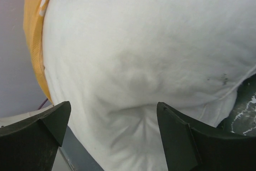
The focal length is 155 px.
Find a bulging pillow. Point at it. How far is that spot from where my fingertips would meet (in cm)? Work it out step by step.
Where the fingertips would meet: at (112, 105), depth ≈ 14.9 cm
Bulging pillow: at (155, 53), depth ≈ 14.0 cm
Forward = object depth - fingertip depth = 14.0 - 14.9 = -0.9 cm
Right of the fingertips ≈ 3.9 cm
Down from the fingertips ≈ -4.8 cm
Distance = √(forward² + right² + down²) = √((-0.9)² + 3.9² + (-4.8)²) = 6.2 cm
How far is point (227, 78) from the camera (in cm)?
14.5
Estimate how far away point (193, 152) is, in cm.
7.7
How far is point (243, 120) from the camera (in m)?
0.271
